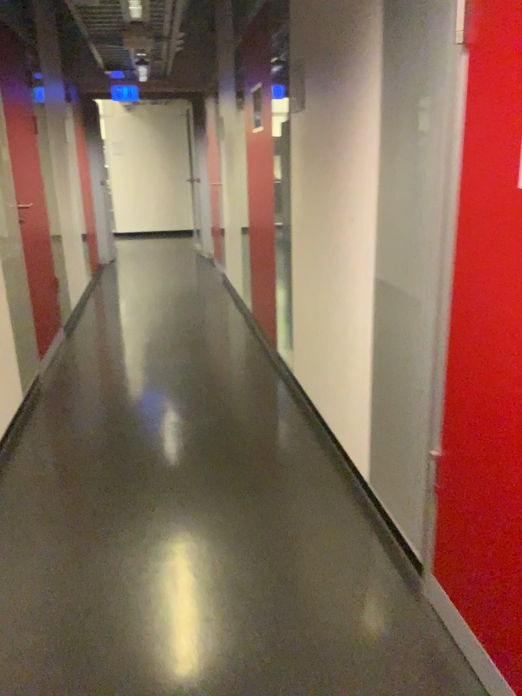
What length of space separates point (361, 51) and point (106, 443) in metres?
1.99

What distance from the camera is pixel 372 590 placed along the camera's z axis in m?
1.78

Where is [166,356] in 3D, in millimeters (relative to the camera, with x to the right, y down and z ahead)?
(-653, 110, 4051)

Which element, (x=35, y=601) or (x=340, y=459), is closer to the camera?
(x=35, y=601)

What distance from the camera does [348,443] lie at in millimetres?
2398

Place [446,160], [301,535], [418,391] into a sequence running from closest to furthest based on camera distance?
[446,160], [418,391], [301,535]

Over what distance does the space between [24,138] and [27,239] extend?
62cm

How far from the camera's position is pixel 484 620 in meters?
1.42

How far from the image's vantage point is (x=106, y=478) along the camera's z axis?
246 centimetres

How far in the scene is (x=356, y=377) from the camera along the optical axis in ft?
7.41

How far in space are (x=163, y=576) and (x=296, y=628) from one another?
1.57 feet

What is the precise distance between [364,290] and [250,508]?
3.03 feet

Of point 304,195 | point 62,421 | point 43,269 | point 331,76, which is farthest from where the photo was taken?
point 43,269

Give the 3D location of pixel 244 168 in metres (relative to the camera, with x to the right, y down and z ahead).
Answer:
(-0.12, -1.33, 4.52)

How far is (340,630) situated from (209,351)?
2.68m

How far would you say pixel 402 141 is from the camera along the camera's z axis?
168 centimetres

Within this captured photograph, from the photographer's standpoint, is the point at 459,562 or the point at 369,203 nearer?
the point at 459,562

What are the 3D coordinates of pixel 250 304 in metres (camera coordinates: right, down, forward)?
(-0.08, -0.28, 4.53)

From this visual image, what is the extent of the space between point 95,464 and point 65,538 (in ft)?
1.72

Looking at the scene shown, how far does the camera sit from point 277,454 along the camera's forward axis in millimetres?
2633

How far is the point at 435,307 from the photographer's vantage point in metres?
1.54

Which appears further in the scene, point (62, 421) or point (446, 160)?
point (62, 421)

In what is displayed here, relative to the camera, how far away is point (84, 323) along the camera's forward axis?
494 centimetres
